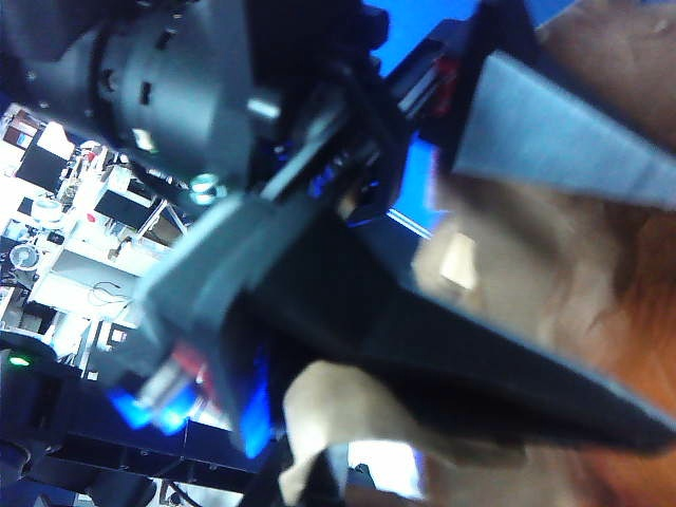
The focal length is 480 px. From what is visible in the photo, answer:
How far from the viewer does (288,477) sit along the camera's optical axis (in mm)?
82

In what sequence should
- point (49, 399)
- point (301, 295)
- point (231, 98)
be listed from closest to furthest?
point (301, 295) → point (231, 98) → point (49, 399)

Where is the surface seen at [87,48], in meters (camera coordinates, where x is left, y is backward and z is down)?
(0.071, -0.134, -0.057)

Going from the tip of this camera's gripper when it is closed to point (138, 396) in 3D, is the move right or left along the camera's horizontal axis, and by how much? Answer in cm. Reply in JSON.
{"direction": "left", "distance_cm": 3.2}

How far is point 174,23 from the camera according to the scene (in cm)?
12.5

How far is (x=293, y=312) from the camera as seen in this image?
0.257ft

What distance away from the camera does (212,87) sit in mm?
116

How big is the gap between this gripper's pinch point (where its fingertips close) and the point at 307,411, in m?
0.010

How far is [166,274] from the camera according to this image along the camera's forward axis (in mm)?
74

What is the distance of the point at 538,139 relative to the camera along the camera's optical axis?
0.478ft

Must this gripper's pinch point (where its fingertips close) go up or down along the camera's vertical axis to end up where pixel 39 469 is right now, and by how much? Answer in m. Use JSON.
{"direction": "down", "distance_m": 0.115}

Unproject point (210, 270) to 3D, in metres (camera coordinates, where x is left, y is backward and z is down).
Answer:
(0.021, -0.077, 0.003)

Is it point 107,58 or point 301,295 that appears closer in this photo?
point 301,295

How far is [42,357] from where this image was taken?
34.5cm

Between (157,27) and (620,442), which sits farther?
(157,27)

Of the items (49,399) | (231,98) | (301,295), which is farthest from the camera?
(49,399)

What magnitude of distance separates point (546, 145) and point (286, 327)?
10.5 cm

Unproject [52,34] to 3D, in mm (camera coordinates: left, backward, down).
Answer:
(81, -134, -61)

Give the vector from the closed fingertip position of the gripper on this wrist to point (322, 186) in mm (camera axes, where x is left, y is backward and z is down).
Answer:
(-3, -29, -54)

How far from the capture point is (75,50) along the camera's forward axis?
13.5 centimetres

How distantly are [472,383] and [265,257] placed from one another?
0.139ft

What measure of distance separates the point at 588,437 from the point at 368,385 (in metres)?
0.041

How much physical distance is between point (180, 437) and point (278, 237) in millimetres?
352

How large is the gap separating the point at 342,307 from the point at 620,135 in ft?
0.326

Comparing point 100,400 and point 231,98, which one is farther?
point 100,400

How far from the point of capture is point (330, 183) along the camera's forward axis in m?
0.126

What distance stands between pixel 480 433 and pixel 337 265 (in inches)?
1.76
